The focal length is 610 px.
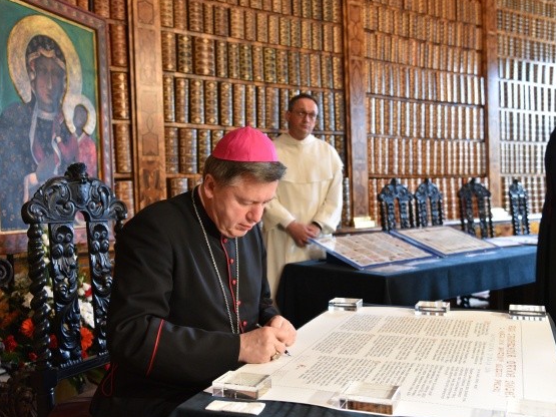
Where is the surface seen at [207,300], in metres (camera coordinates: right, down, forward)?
(-0.21, 0.28, 1.84)

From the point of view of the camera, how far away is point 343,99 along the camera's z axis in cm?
663

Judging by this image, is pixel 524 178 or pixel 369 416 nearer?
pixel 369 416

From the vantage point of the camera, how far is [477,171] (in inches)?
314

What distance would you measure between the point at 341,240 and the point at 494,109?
15.8ft

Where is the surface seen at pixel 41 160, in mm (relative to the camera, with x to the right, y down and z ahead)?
(-1561, -314, 3993)

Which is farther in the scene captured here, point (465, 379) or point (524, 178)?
point (524, 178)

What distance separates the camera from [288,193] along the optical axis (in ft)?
15.4

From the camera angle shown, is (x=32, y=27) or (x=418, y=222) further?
(x=418, y=222)

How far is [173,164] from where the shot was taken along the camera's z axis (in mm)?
5438

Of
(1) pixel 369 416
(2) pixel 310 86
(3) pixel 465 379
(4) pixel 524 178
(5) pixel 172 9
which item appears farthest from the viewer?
(4) pixel 524 178

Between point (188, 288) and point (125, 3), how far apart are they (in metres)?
3.89

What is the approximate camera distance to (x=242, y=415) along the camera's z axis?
1135 millimetres

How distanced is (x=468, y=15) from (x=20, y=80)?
592cm

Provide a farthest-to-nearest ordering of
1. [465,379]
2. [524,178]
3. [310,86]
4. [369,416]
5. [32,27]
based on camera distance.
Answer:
[524,178] > [310,86] > [32,27] > [465,379] > [369,416]

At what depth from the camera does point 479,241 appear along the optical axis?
461 centimetres

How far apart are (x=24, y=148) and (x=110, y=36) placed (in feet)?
5.16

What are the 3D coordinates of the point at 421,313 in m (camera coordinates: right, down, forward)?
(0.48, 0.35, 2.06)

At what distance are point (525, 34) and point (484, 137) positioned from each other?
1636mm

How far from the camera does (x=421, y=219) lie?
5.56m

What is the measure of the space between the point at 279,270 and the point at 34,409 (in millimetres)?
2362

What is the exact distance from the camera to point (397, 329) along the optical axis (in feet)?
5.98

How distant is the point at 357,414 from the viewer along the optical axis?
44.5 inches
